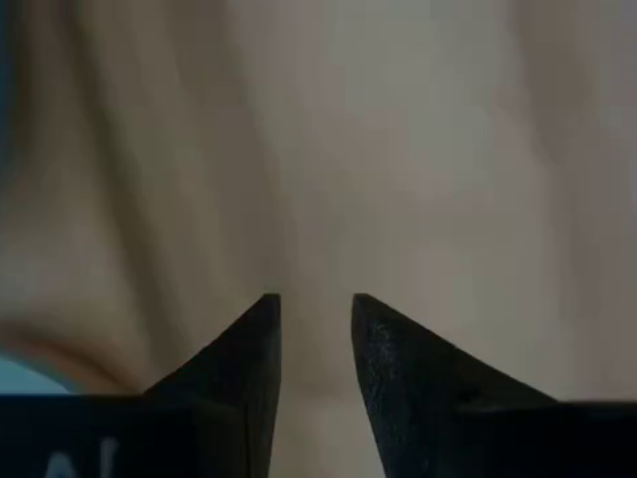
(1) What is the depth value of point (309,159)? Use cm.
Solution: That's 19.1 centimeters.
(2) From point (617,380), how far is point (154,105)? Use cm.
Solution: About 23.9 centimeters apart.
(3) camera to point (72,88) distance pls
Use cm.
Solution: I'd estimate 19.3 centimeters.
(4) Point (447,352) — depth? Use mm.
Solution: Somewhere near 75 millimeters.
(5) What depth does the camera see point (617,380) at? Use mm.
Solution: Point (617,380) sits about 196 millimeters away.
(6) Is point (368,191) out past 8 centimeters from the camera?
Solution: yes
